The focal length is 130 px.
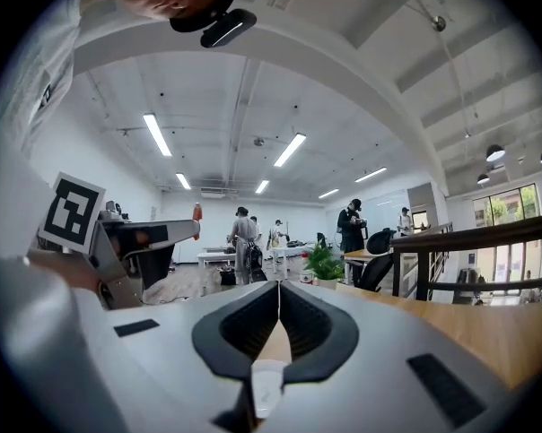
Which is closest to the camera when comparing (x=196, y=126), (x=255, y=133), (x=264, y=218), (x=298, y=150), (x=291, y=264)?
(x=196, y=126)

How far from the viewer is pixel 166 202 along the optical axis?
5115mm

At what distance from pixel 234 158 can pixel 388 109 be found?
13.078 ft

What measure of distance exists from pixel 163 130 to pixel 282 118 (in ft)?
9.122

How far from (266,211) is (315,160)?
307.2 centimetres

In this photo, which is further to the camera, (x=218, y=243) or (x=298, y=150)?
(x=218, y=243)

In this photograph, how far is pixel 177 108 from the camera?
1.954 m

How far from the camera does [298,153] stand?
4.121m

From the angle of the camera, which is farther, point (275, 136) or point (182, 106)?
point (275, 136)

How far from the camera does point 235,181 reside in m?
5.778

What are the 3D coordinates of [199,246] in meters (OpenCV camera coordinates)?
(-3.054, 1.301, 5.417)

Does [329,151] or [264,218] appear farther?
[264,218]

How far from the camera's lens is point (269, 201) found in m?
6.305

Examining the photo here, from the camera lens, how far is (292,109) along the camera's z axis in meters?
2.477

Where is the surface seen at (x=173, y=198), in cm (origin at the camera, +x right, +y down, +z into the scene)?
(-422.7, -76.6, 521.9)

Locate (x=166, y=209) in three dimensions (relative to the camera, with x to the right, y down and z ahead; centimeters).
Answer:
(-450.3, -29.9, 509.5)

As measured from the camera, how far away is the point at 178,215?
5.239m

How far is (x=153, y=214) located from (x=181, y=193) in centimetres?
146.8

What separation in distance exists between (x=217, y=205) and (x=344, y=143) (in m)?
5.379

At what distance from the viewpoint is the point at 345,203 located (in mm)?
6035

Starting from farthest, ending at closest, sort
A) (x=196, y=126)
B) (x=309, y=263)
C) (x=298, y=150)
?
(x=298, y=150), (x=196, y=126), (x=309, y=263)

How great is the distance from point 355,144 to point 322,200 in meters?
3.637

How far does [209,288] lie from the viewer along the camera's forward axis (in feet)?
9.470
